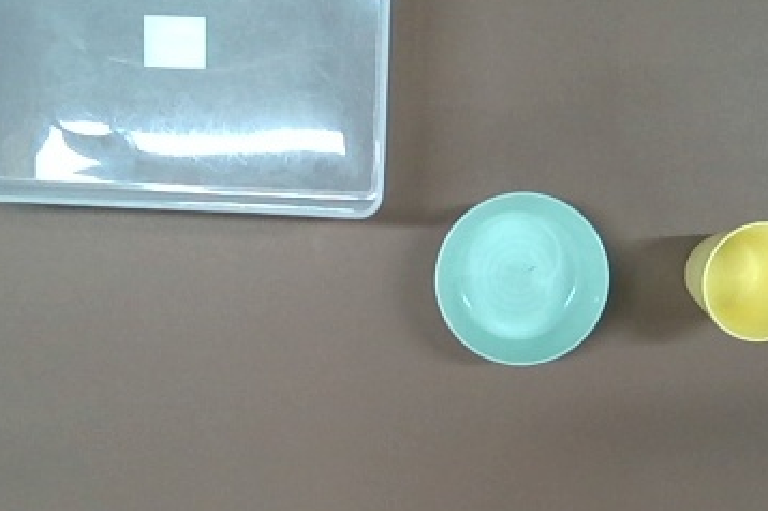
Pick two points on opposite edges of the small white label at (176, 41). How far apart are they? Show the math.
True size ≈ 4.4 cm
Endpoints: (144, 41), (204, 41)
Size in pixels = 204 - 144 = 60 px
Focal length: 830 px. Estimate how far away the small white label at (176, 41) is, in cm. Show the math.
Distance from the camera = focal length × true size / size in pixels = 830 × 4.4 / 60 = 60.9 cm
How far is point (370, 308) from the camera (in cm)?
62.5
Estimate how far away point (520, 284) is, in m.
0.616
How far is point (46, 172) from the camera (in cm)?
61.5
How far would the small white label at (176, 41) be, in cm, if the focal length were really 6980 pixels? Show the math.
Distance from the camera = focal length × true size / size in pixels = 6980 × 4.4 / 60 = 511.9 cm
